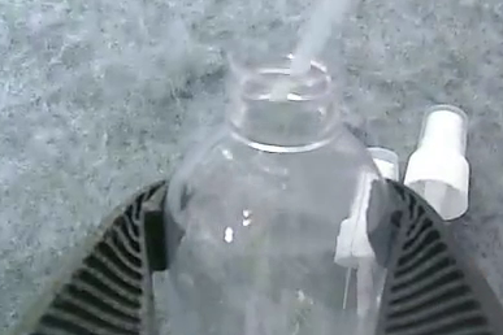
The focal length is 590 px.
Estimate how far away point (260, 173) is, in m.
0.13
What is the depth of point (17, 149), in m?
0.23
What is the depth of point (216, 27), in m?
0.26
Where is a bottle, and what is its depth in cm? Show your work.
Location: (273, 322)
Edges: (167, 235), (389, 235)
Span in the image = 389 − 167 = 222 px
Real span ≈ 4.7 cm
Depth = focal length × real span ÷ span in the image = 590 × 4.7 ÷ 222 = 12.5 cm
